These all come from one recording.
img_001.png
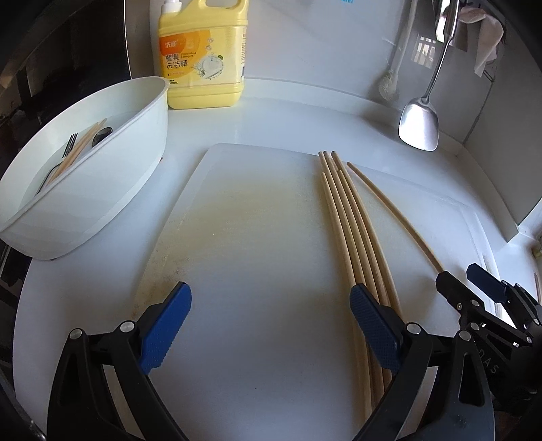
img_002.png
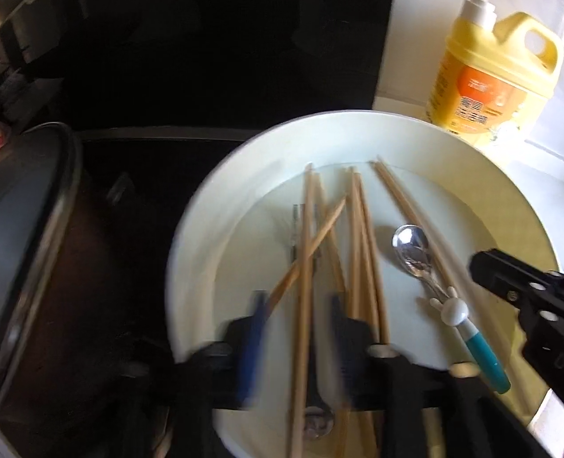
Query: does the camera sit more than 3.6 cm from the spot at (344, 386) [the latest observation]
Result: yes
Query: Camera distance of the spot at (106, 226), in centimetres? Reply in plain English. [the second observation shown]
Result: The camera is separated from the spot at (106, 226) by 12.7 cm.
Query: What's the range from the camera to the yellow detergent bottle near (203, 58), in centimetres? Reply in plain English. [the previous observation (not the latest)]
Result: The yellow detergent bottle near (203, 58) is at a depth of 21.8 cm.
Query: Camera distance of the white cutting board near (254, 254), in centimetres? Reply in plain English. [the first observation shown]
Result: In camera coordinates, the white cutting board near (254, 254) has a depth of 13.8 cm.
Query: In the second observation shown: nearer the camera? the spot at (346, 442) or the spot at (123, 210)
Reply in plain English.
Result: The nearer to the camera, of the spot at (346, 442) and the spot at (123, 210), is the spot at (346, 442).
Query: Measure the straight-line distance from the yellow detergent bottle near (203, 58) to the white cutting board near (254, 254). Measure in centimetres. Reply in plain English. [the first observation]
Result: From the yellow detergent bottle near (203, 58) to the white cutting board near (254, 254) it is 29.0 cm.
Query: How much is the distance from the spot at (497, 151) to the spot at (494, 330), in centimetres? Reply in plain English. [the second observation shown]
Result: Taking depth into account, the spot at (497, 151) and the spot at (494, 330) are 20.9 cm apart.
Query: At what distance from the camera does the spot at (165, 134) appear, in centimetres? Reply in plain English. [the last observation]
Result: The z-distance from the camera to the spot at (165, 134) is 33.6 cm.
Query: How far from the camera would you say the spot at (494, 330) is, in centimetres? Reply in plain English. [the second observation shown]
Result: Seen from the camera, the spot at (494, 330) lies at a depth of 16.3 cm.
